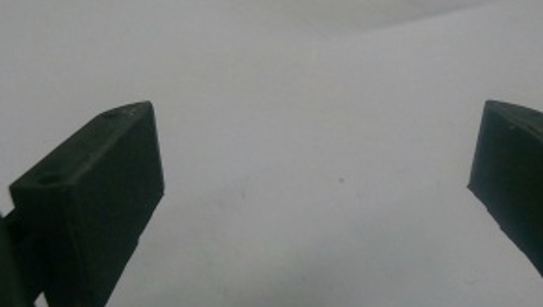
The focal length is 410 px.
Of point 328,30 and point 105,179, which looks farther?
point 328,30

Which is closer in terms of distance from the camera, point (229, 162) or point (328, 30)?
point (229, 162)

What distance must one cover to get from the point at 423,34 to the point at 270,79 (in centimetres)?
11.8

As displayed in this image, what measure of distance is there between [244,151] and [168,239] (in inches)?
2.04

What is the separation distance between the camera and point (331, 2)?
11.39 inches

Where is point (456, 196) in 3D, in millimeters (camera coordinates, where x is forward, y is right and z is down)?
(167, 79, 18)

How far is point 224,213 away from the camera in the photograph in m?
0.157

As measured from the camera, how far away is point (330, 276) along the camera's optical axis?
0.459ft

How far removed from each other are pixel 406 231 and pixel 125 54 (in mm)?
176

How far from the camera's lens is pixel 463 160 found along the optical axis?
7.18 inches

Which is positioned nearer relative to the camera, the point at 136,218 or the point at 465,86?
the point at 136,218

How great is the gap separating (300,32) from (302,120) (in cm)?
8.5

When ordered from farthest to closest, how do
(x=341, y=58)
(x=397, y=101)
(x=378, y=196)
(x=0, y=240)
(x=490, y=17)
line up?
(x=490, y=17)
(x=341, y=58)
(x=397, y=101)
(x=378, y=196)
(x=0, y=240)

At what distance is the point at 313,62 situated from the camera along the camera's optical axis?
9.17 inches

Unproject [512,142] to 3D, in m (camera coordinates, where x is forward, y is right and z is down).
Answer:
(0.085, 0.053, -0.002)

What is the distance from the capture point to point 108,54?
0.229 m

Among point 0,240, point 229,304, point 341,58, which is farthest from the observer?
point 341,58

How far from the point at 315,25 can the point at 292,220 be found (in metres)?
0.157

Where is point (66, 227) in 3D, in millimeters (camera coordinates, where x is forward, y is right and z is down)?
(70, -34, 12)

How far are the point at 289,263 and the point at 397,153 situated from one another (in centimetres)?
7.6

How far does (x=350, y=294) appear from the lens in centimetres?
13.5

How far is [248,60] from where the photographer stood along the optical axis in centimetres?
23.2

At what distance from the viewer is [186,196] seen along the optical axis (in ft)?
0.532
